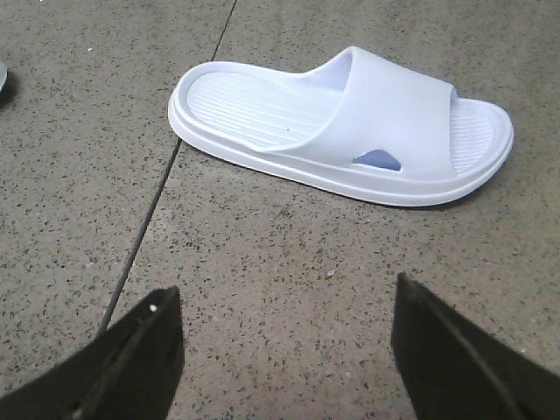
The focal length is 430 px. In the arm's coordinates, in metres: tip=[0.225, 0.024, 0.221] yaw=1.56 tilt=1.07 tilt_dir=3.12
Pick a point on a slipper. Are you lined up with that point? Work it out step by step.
Slipper: at (362, 127)
Where the gripper would land if it went straight down: below the picture
Offset right in the picture ≈ 0.051 m
Offset up in the picture ≈ 0.160 m
Picture right, in the arm's axes = (cos(yaw), sin(yaw)) = (cos(1.56), sin(1.56)) = (0.011, 1.000)
Picture up, in the arm's axes = (-sin(yaw), cos(yaw)) = (-1.000, 0.011)
Move = offset right × picture right + offset up × picture up = 0.051 × (0.011, 1.000) + 0.160 × (-1.000, 0.011) = (-0.159, 0.053) m
Goal = tip + move = (0.225, 0.024) + (-0.159, 0.053) = (0.066, 0.077) m
Distance to move = √((-0.159)² + 0.053²) = 0.168 m
Lined up (within 0.02 m)? 0.168 ≥ 0.02, so no
